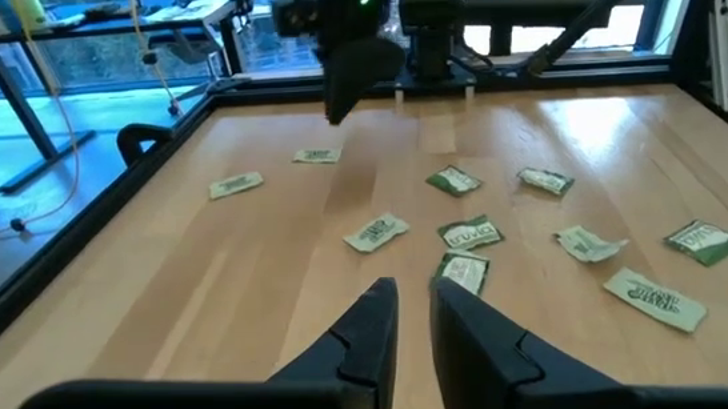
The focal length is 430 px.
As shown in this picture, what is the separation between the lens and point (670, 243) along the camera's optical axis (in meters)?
0.36

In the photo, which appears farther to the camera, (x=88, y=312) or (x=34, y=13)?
(x=34, y=13)

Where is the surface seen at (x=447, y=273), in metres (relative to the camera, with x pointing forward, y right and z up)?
(0.352, 0.068, -0.057)

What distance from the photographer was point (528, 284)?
33.5 cm

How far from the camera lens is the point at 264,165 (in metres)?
0.55

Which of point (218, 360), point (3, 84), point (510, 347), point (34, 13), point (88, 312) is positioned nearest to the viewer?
point (510, 347)

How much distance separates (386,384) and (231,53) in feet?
7.93

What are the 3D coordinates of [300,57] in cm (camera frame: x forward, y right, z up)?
(297.0, -43.0, 99.1)

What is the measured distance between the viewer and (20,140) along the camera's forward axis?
10.080 feet

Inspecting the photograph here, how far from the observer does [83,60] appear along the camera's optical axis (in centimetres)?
343.7

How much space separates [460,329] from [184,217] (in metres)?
0.43

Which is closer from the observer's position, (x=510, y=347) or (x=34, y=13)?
(x=510, y=347)

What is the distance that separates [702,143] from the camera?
1.617 feet

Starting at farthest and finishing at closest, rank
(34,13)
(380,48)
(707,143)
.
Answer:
(34,13) → (707,143) → (380,48)

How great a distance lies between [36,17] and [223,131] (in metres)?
1.79

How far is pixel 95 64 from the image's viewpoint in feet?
11.32

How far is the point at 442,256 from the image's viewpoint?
14.65 inches

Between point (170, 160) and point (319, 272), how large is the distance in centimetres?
33.2

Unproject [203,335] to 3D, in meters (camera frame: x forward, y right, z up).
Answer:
(0.321, -0.121, -0.099)

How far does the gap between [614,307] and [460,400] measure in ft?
0.92

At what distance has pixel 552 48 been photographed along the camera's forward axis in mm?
637

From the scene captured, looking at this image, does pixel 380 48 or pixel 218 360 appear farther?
pixel 380 48

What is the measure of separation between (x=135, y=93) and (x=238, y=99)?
11.387ft
